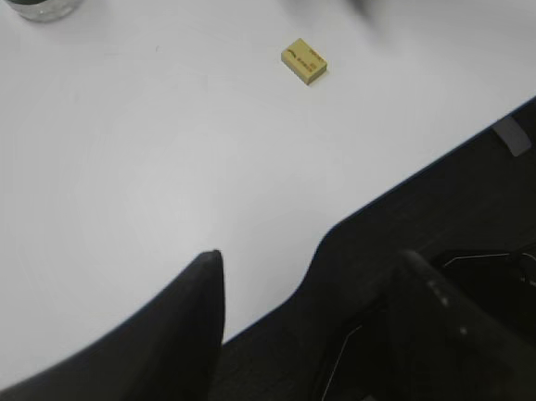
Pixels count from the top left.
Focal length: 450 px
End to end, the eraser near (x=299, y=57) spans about 3.3 centimetres.
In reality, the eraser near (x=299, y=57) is 2.2 centimetres wide.
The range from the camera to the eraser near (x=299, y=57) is 35.2 centimetres.
